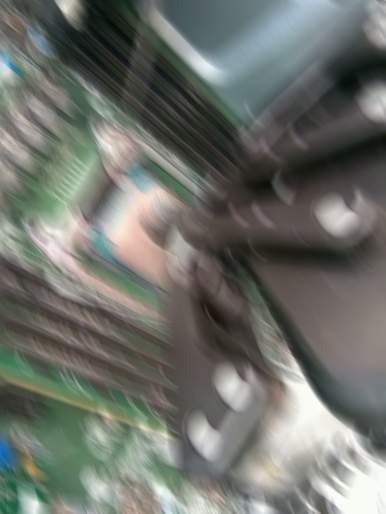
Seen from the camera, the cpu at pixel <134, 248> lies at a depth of 162 mm.
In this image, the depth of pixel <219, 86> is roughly 188 mm.
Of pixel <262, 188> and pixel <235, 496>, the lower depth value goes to pixel <262, 188>.
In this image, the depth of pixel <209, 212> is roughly 113 mm.
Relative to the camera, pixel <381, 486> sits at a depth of 217 mm.
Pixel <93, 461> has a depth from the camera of 163 mm.
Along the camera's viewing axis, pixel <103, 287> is 162 mm out.
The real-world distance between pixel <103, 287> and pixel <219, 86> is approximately 128 mm.
